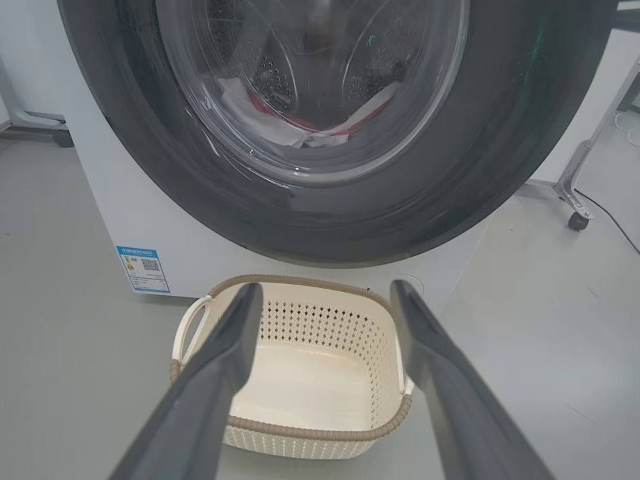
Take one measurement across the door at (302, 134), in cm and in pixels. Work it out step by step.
Physical span ≈ 41.1 cm
Endpoints: (116, 134), (562, 134)
Span in pixels = 562 - 116 = 446 px
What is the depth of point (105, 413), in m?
0.418
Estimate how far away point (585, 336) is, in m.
0.625
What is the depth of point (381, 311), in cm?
44.3
